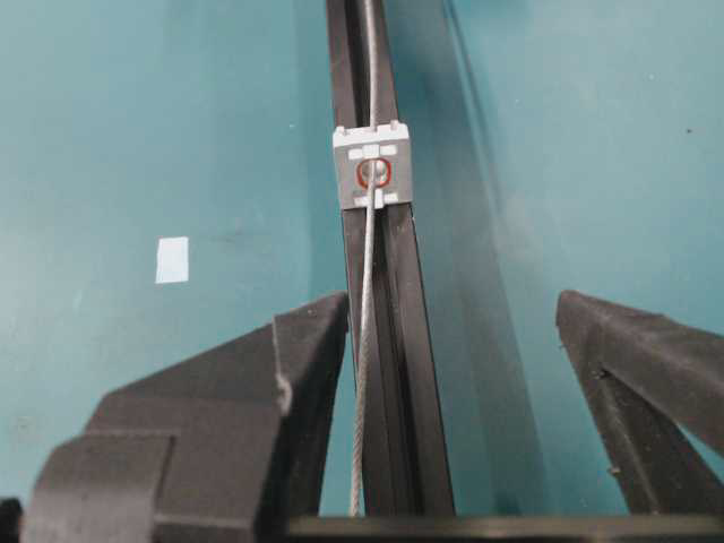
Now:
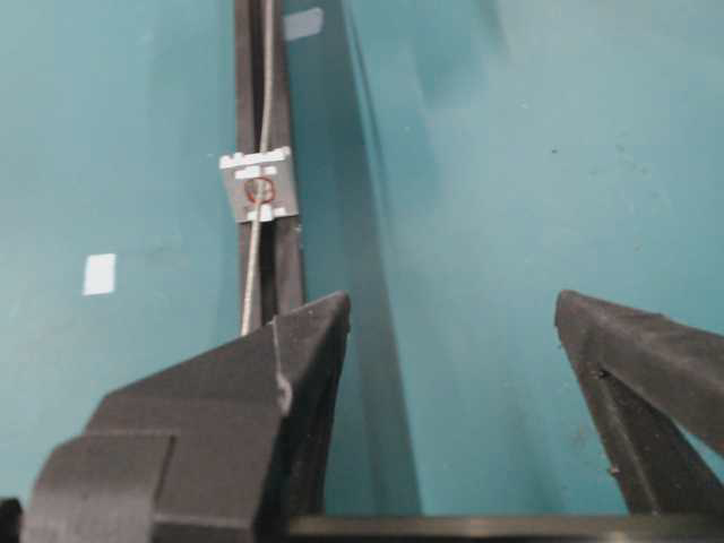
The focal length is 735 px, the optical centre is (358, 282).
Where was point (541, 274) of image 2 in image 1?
[685, 276]
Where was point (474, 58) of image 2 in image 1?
[592, 21]
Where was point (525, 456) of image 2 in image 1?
hidden
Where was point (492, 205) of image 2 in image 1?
[623, 193]
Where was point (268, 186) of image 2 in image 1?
[384, 168]
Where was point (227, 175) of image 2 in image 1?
[340, 155]
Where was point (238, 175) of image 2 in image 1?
[351, 155]
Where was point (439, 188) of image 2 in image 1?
[559, 171]
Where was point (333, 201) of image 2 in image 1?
[436, 184]
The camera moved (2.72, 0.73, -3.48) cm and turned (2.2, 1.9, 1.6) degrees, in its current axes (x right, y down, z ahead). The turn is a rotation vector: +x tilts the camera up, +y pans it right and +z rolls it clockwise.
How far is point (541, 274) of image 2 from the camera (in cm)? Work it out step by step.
In image 1: (685, 276)
Lens distortion: small
Corrected for the turn = (685, 276) rotated by (-2.2, -1.9, -1.6) degrees = (656, 295)
Disparity in x = 656 - 541 = 115 px
Pixels from centre = 656 - 358 = 298 px
Depth = (focal length * move right - pixels from centre * move ahead) / disparity = (735 * 2.72 - 298 * (-3.48)) / 115 = (1999.2 - (-1037.04)) / 115 = 3036.24 / 115 = 26.4 cm
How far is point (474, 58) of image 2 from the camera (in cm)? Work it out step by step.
In image 1: (592, 21)
Lens distortion: small
Corrected for the turn = (592, 21) rotated by (-2.2, -1.9, -1.6) degrees = (556, 49)
Disparity in x = 556 - 474 = 82 px
Pixels from centre = 556 - 358 = 198 px
Depth = (focal length * move right - pixels from centre * move ahead) / disparity = (735 * 2.72 - 198 * (-3.48)) / 82 = (1999.2 - (-689.04)) / 82 = 2688.24 / 82 = 32.8 cm
